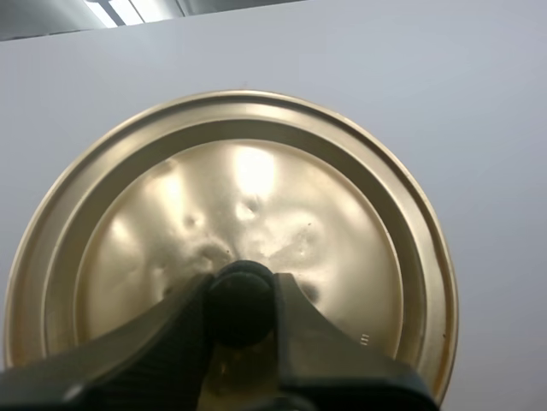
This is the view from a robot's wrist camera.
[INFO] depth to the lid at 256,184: 155mm
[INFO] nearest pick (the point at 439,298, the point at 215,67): The point at 439,298
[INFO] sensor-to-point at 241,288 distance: 115mm
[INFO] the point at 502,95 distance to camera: 303mm
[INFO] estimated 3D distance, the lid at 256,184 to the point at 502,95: 277mm
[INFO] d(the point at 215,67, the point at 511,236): 309mm
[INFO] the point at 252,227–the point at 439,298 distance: 88mm
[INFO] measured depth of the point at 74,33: 355mm
